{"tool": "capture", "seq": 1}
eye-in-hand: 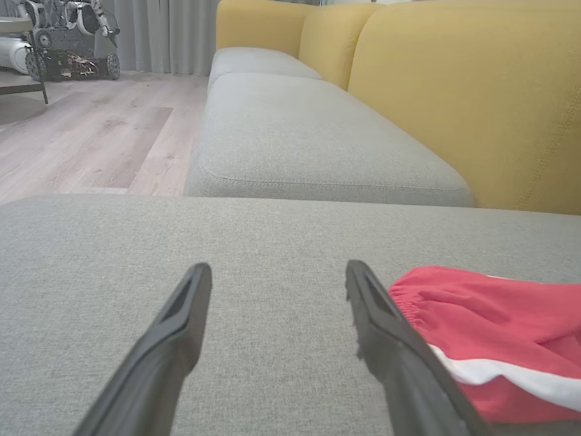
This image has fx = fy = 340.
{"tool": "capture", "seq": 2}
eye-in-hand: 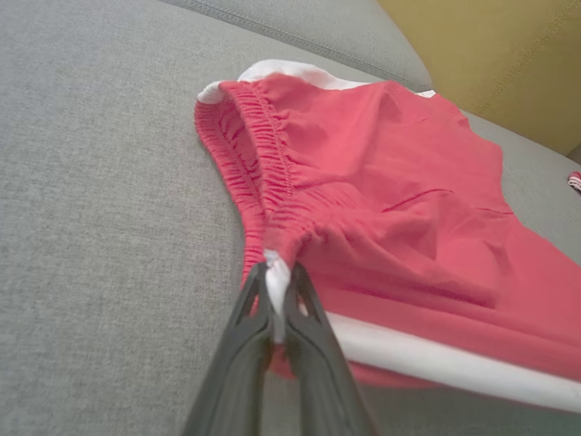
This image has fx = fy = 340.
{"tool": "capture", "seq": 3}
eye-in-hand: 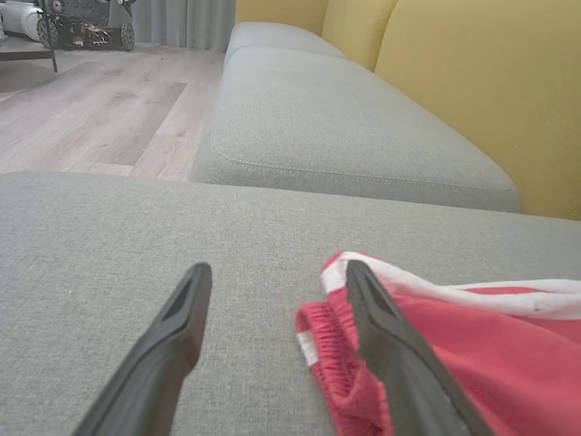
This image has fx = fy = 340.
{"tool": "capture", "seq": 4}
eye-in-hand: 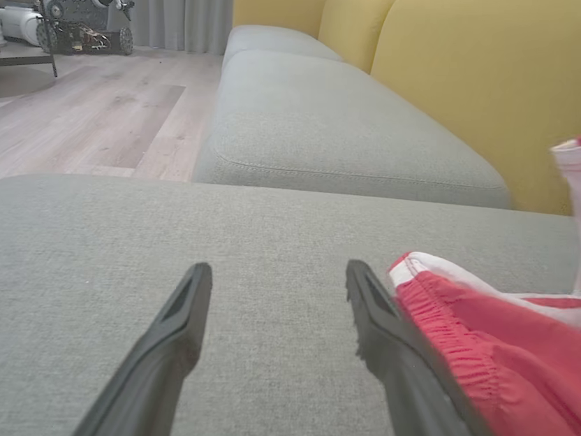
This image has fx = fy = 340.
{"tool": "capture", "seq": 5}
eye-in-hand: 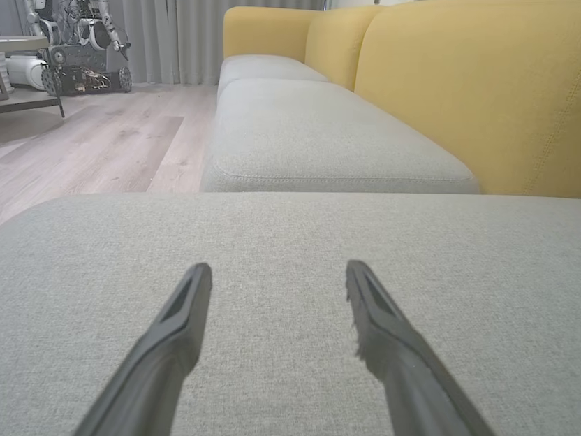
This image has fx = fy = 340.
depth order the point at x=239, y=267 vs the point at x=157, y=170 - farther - the point at x=157, y=170
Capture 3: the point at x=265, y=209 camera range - 329 millimetres
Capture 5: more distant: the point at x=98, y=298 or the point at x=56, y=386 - the point at x=98, y=298
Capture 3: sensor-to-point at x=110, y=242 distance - 248 millimetres
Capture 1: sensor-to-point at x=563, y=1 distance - 638 millimetres
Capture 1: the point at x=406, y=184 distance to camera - 645 millimetres
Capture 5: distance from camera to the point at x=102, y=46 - 2852 millimetres
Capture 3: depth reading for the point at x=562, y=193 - 579 millimetres
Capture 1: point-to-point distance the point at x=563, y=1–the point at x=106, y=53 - 3157 millimetres
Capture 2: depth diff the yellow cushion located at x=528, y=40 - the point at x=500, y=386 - 459 millimetres
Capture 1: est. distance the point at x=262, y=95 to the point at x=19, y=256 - 861 millimetres
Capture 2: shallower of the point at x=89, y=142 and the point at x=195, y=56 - the point at x=89, y=142
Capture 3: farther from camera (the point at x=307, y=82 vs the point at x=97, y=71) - the point at x=97, y=71
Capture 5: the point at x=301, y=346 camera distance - 232 millimetres
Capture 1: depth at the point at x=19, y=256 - 293 millimetres
